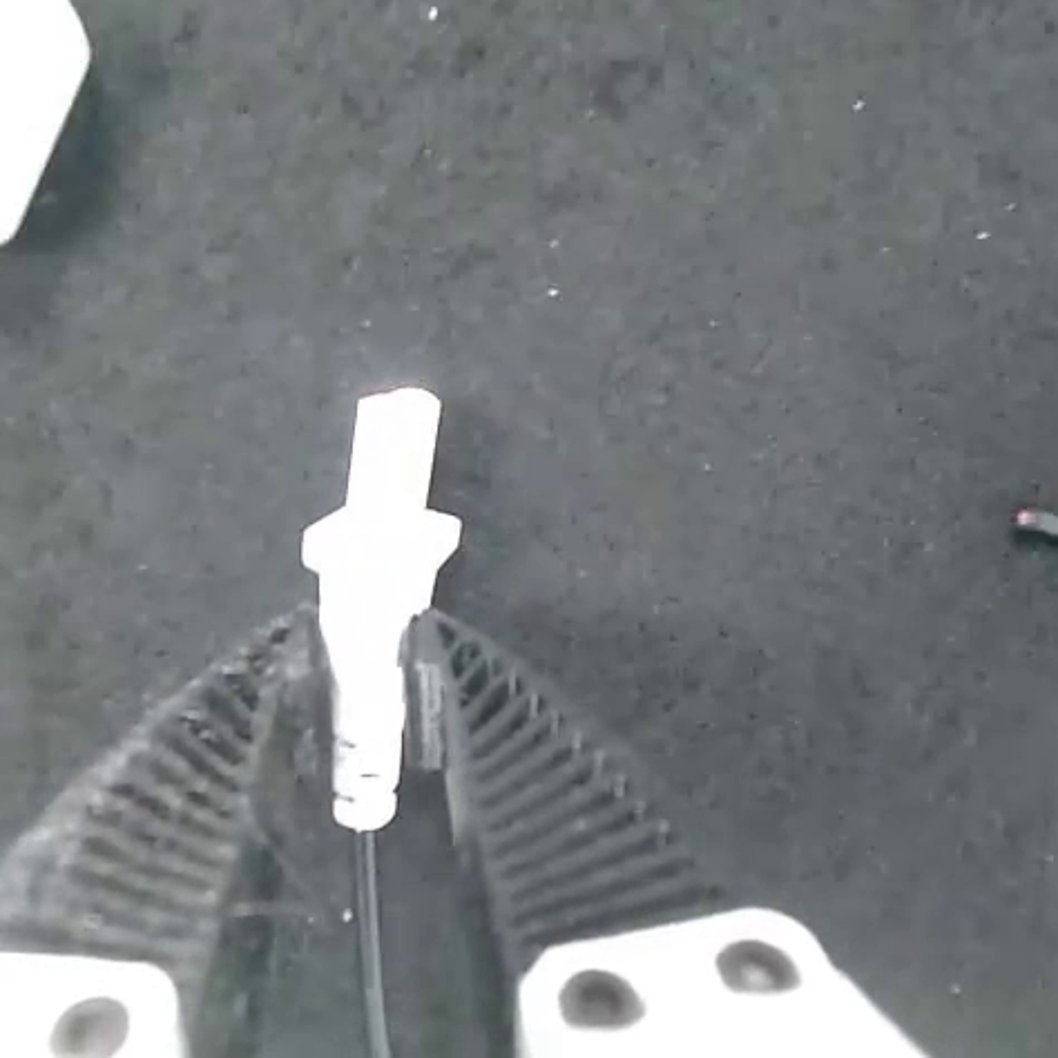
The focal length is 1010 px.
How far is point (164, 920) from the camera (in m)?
0.081
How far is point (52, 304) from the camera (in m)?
0.125
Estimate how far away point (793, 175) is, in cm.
13.3
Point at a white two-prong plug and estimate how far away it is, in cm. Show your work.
Location: (385, 514)
Opposite edges: (335, 734), (417, 388)
Apparent size = √((417 - 335)² + (734 - 388)²) = 356 px
True size ≈ 4.3 cm
Depth = focal length · true size / apparent size = 1010 · 4.3 / 356 = 12.2 cm
